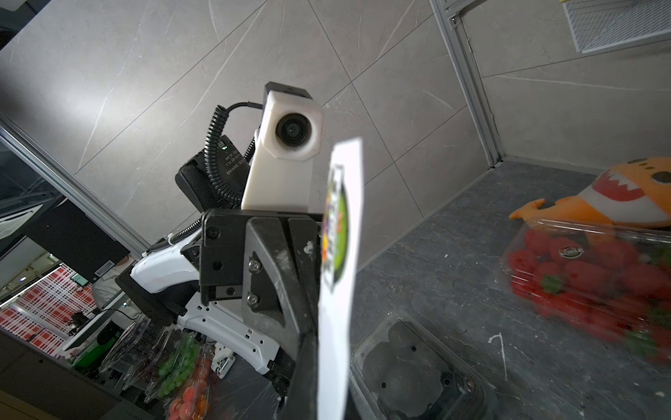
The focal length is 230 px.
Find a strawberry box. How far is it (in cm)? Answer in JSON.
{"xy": [590, 274], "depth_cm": 32.6}
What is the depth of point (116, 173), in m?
0.606
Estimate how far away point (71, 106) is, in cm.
54.9
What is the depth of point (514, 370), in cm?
35.1
